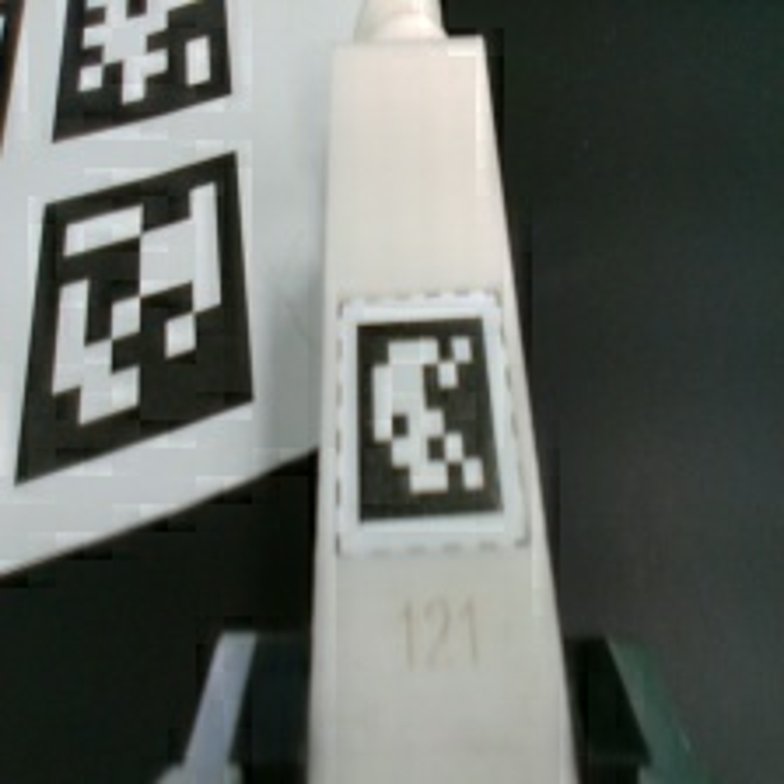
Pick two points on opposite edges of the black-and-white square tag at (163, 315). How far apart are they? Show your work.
True size ~ 4.8 cm
Opposite edges: (33, 324), (246, 310)
Apparent size = sqrt((246 - 33)**2 + (324 - 310)**2) = 213 px
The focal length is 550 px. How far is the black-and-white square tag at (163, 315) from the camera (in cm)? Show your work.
Depth = focal length * true size / apparent size = 550 * 4.8 / 213 = 12.4 cm
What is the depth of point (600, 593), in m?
0.102
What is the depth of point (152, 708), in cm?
9.5
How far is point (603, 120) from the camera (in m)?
0.150
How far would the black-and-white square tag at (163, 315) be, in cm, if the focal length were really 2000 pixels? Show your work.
Depth = focal length * true size / apparent size = 2000 * 4.8 / 213 = 45.1 cm
